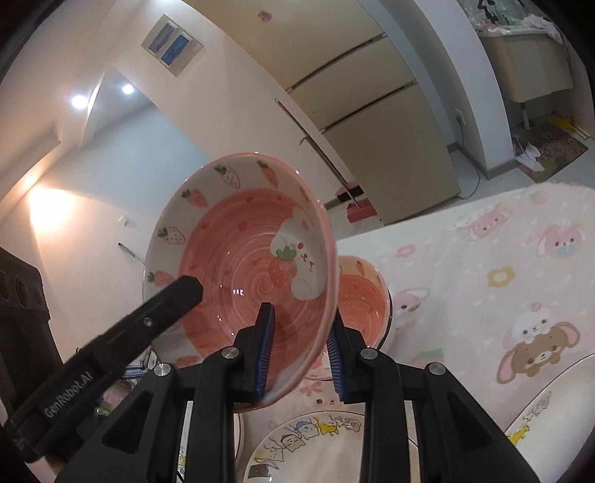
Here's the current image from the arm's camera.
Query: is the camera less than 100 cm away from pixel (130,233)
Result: no
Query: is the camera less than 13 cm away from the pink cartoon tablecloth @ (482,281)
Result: no
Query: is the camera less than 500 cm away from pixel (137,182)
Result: yes
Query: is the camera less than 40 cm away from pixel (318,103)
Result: no
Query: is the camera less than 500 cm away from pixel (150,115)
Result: yes
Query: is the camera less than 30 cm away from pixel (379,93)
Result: no
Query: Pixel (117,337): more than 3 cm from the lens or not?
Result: yes
